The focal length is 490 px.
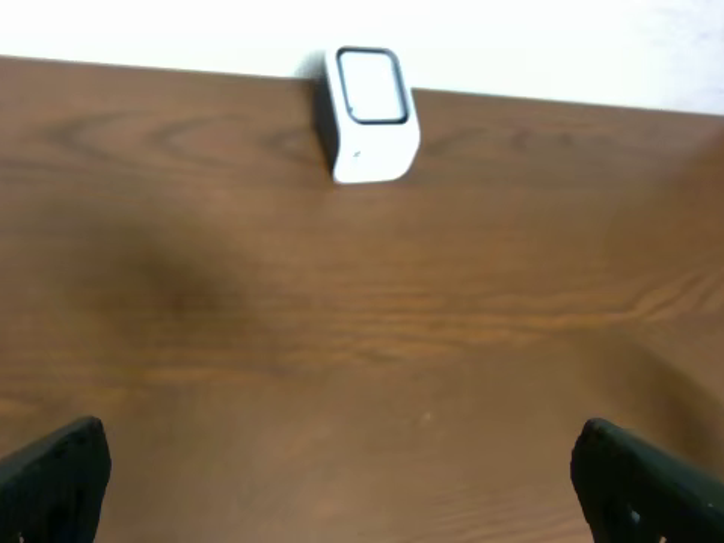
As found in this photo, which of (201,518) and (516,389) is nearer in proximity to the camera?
(201,518)

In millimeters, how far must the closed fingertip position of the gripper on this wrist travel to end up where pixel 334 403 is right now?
309

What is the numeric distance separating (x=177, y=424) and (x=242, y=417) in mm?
47

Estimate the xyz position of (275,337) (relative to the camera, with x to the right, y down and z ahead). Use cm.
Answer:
(-7.3, 5.5, 40.5)

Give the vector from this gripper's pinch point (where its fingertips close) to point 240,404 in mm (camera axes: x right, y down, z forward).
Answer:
(-87, 68, 274)

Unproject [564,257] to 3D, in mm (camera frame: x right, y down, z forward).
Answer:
(230, -16, 569)

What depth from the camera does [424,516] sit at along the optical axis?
14.80 inches

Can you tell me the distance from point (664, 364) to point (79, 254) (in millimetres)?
586

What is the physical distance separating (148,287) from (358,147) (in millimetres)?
229

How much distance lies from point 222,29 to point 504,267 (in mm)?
383

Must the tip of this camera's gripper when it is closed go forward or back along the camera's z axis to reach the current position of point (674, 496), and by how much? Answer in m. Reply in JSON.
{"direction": "back", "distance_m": 0.025}

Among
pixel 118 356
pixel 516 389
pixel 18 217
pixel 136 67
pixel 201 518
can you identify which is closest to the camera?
pixel 201 518

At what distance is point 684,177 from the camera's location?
739 mm

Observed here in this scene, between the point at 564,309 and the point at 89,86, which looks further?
the point at 564,309

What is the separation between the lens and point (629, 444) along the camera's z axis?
0.082 meters

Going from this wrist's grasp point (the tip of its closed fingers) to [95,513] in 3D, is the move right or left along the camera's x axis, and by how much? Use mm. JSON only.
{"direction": "left", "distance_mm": 46}

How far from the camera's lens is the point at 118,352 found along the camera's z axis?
1.169 feet

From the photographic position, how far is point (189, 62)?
1.677 feet

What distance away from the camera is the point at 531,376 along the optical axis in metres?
0.472

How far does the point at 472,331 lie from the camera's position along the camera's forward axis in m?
0.476

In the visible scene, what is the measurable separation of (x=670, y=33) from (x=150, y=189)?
0.688m

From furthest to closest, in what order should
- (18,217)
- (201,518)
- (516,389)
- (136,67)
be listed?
(136,67) → (516,389) → (18,217) → (201,518)

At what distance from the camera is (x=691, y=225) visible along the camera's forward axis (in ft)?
2.246

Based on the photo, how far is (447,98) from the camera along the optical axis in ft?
2.112

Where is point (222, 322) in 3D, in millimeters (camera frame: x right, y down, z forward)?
(-115, 41, 396)

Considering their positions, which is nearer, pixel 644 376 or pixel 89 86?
pixel 89 86

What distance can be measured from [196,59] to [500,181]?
37.1 centimetres
